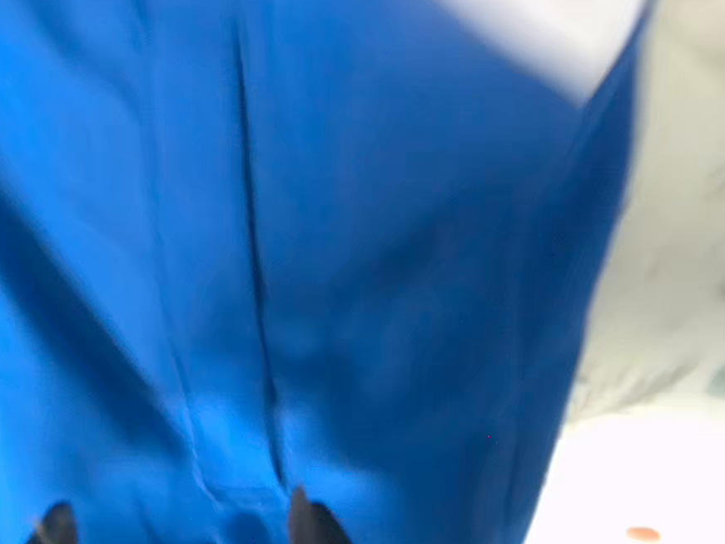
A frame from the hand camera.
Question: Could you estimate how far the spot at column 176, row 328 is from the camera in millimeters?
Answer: 127 millimeters

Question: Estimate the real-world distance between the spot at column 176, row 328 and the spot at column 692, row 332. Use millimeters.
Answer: 120 millimeters

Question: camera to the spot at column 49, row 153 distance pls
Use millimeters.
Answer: 108 millimeters

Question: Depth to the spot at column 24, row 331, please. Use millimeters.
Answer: 115 millimeters

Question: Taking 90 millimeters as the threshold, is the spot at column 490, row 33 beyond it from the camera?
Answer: Yes

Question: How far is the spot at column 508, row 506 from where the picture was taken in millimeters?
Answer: 157 millimeters

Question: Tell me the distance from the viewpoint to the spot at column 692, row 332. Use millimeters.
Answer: 159 millimeters

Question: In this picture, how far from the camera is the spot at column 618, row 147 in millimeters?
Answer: 145 millimeters

